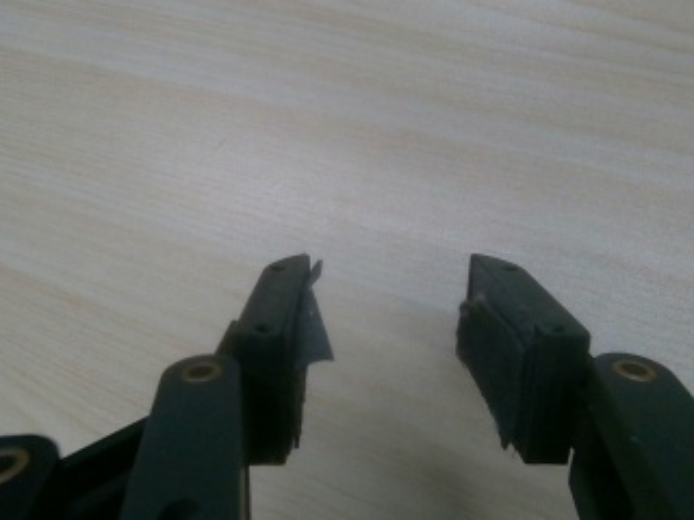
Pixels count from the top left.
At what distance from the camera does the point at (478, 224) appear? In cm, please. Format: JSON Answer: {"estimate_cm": 13.8}
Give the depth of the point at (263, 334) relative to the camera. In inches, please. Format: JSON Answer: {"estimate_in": 3.0}
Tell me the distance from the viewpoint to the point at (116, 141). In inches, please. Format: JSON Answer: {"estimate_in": 6.7}
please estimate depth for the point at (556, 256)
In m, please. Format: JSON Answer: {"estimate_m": 0.131}
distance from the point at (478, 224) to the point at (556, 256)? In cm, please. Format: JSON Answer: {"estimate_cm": 2.3}
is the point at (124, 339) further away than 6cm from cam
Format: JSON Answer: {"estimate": true}
